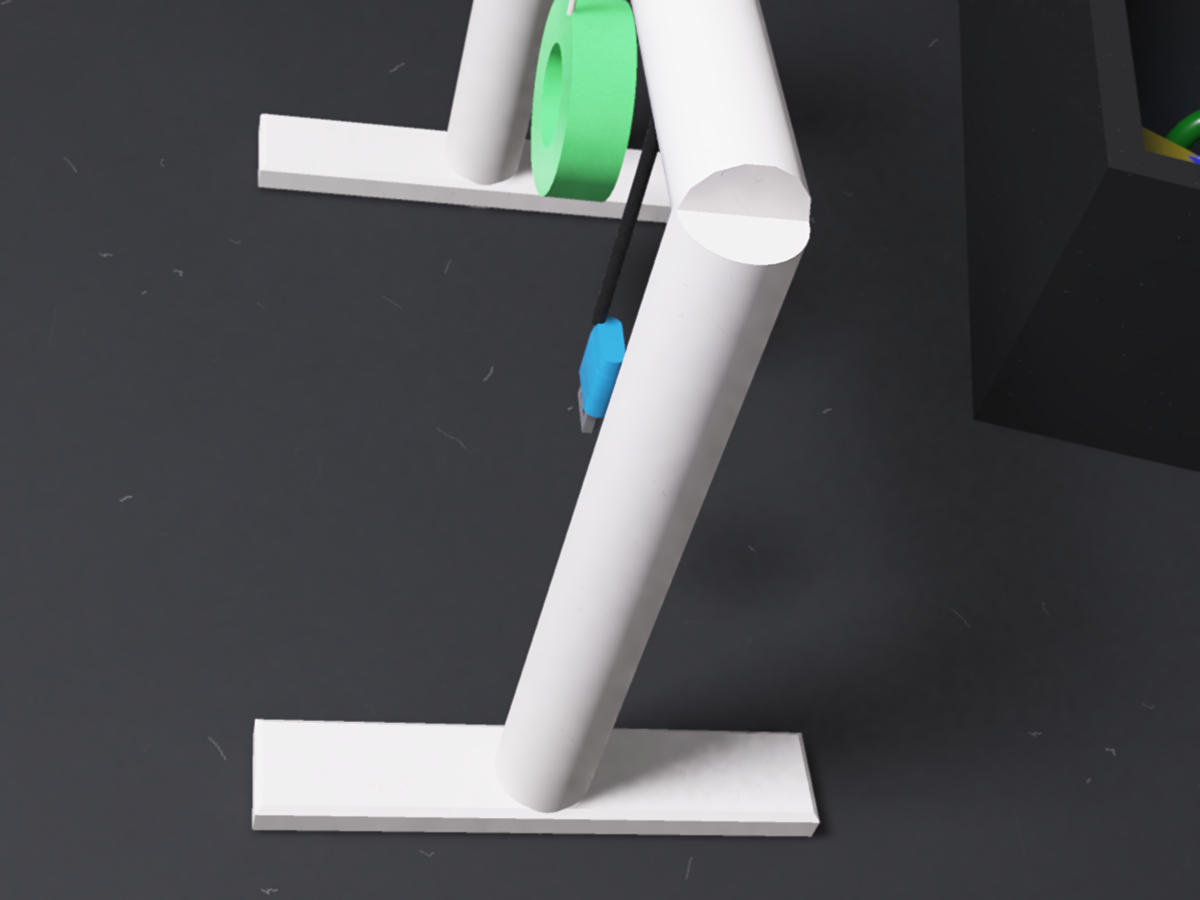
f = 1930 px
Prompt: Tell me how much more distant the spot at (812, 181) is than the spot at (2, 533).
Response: The spot at (812, 181) sits 7.5 in further back.

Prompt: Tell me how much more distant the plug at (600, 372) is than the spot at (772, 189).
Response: The plug at (600, 372) sits 4.6 in further back.

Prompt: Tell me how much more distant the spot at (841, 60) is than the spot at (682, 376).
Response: The spot at (841, 60) sits 16.3 in further back.

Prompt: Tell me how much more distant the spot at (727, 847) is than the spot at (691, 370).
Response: The spot at (727, 847) sits 5.9 in further back.

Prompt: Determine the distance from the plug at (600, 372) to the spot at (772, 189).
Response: Roughly 5.0 in.

